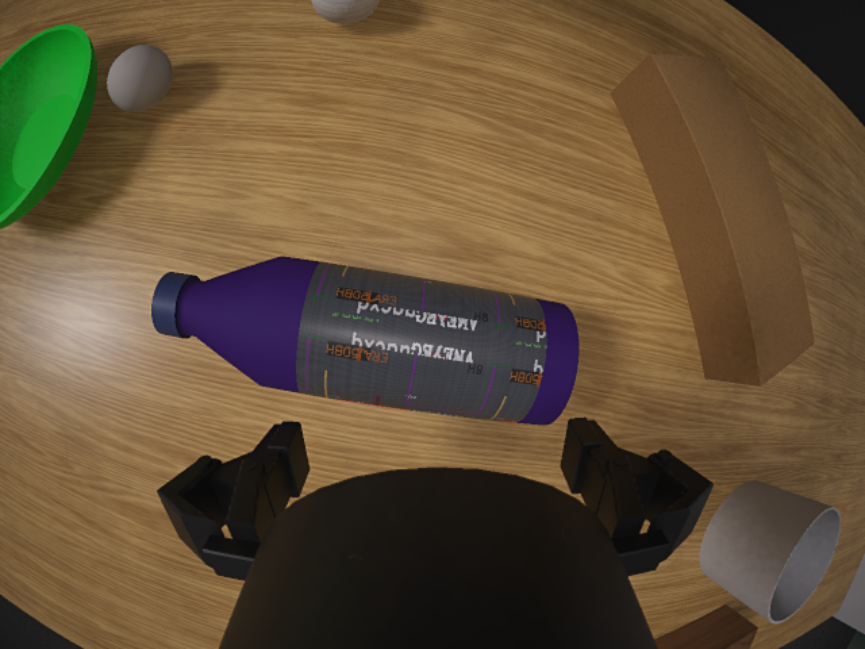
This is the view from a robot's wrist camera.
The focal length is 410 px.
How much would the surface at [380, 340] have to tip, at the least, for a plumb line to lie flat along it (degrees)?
90 degrees
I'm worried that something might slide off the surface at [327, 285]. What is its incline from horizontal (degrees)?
36 degrees
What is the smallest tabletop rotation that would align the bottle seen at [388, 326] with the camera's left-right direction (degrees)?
9 degrees
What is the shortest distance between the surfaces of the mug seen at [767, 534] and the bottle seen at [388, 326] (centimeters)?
19 centimetres
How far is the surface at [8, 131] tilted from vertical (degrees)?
57 degrees
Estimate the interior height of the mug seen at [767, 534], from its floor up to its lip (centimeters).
8 centimetres
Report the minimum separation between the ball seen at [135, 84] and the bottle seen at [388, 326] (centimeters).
11 centimetres
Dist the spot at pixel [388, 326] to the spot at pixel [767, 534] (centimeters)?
28 centimetres
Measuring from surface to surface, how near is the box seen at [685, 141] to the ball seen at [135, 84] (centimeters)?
28 centimetres
